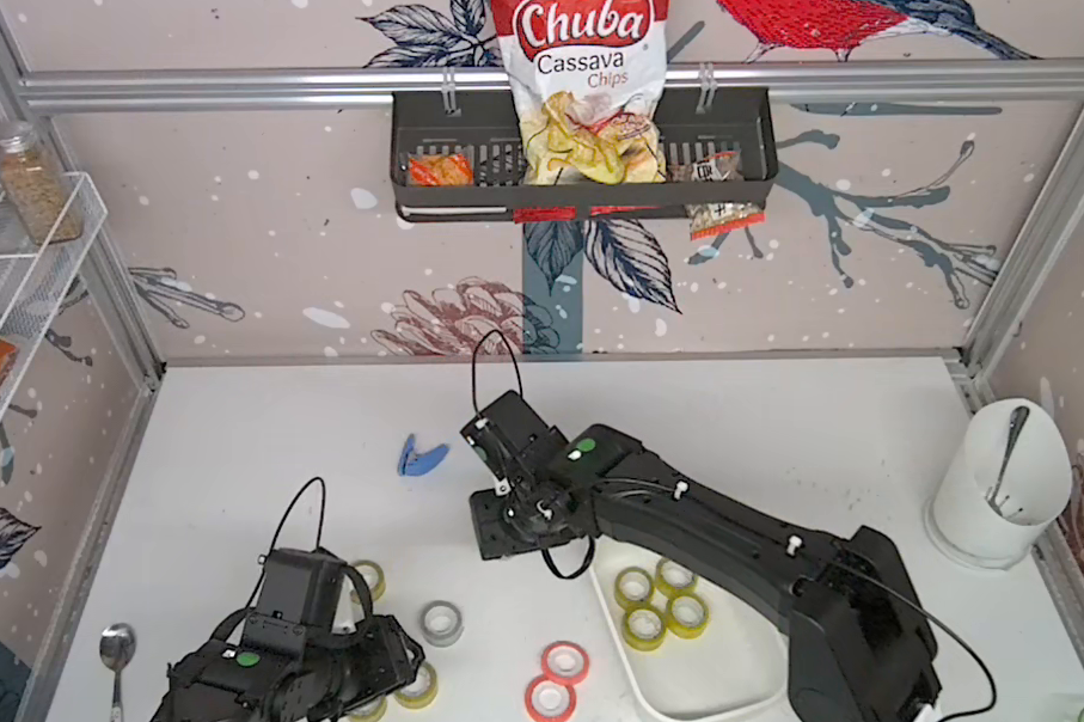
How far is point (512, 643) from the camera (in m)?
0.952
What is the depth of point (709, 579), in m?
0.617
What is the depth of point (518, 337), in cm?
125.2
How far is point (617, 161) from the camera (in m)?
0.887
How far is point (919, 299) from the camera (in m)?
1.222
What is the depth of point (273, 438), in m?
1.135
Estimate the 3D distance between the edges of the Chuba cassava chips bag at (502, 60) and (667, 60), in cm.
16.1
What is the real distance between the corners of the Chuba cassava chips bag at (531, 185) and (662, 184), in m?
0.136
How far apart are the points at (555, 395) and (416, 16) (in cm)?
53.3
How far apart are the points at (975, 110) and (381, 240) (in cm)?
73.5
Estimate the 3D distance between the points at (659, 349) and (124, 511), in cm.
74.9
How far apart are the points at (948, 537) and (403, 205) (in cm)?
71.5
